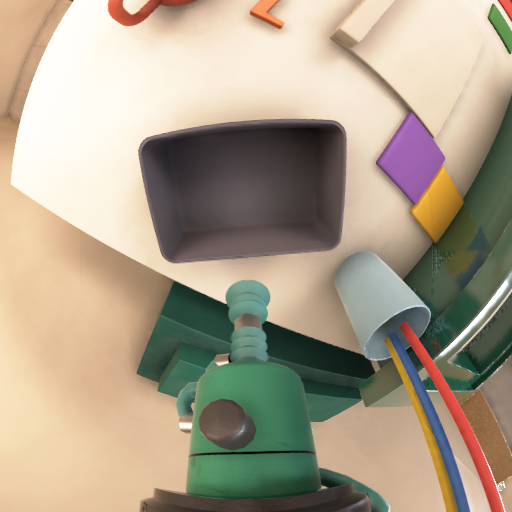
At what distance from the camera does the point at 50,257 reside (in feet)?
1.22

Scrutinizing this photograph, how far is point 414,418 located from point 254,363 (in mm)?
1099

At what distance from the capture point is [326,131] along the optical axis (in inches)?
5.47

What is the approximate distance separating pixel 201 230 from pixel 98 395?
331mm

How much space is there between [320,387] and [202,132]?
388 mm

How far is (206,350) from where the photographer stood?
27.5cm

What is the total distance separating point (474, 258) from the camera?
0.16m

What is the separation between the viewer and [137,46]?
11.2 cm

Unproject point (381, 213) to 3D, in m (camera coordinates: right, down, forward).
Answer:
(0.127, -0.043, 0.201)

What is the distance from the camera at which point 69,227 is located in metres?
0.48

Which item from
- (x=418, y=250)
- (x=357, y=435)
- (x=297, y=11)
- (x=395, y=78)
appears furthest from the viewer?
(x=357, y=435)

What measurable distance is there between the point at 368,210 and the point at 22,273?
62.3 centimetres

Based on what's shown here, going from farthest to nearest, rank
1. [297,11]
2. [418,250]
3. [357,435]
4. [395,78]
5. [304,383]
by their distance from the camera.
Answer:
[357,435]
[304,383]
[418,250]
[395,78]
[297,11]

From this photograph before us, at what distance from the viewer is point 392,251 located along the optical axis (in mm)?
223

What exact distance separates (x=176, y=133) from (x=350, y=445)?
713mm

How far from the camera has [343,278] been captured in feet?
0.69

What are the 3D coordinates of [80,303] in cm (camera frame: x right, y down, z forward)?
(-36.3, 9.8, 35.8)

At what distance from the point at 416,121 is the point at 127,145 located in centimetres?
26.7

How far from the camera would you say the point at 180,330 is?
0.25 m

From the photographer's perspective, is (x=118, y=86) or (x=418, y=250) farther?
(x=418, y=250)

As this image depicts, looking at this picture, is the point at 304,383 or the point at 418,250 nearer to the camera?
the point at 418,250

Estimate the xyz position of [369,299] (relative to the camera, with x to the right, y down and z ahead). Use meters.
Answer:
(0.093, 0.036, 0.165)

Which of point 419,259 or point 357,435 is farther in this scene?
point 357,435
